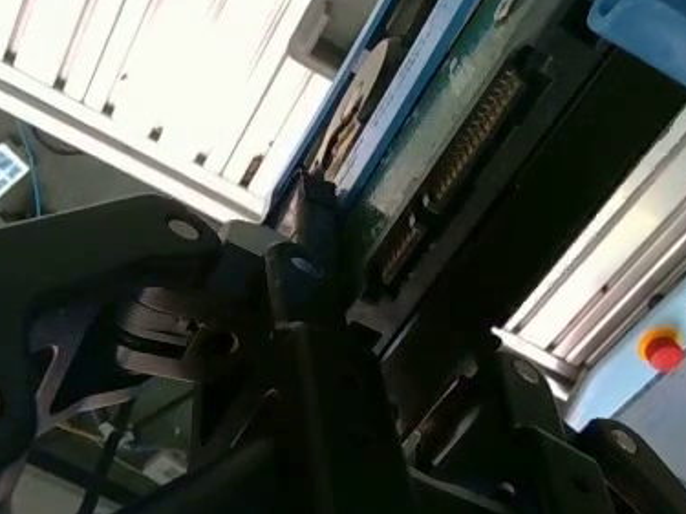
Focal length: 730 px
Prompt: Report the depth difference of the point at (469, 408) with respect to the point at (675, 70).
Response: 2 cm

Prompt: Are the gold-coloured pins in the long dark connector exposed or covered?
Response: Exposed

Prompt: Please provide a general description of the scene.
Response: Black mechanical gripper parts fill the foreground, close to an assembly with blue edges, a greenish board and a dark connector with gold-coloured pins. Brightly lit, pale slotted surfaces lie behind it. A red button with a yellow surround is visible on the right side, and part of a blue object appears in the upper right corner.

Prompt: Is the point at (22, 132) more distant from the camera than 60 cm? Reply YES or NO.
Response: YES

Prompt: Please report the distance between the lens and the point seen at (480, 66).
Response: 12 cm

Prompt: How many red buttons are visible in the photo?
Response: One

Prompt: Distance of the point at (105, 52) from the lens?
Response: 55 cm

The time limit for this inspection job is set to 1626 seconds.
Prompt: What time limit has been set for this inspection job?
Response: 1626 seconds

